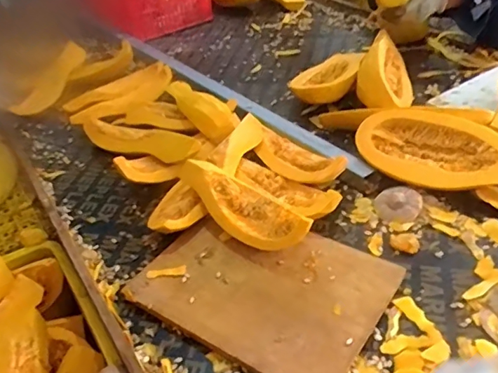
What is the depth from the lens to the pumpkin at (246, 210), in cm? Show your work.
Edges: (181, 168), (301, 240)
True span across the view ≈ 24.9 cm
Apparent span = √((301 − 181)² + (240 − 168)²) = 140 px
Focal length ≈ 500 px
Depth = focal length × true span ÷ apparent span = 500 × 24.9 ÷ 140 = 88.9 cm
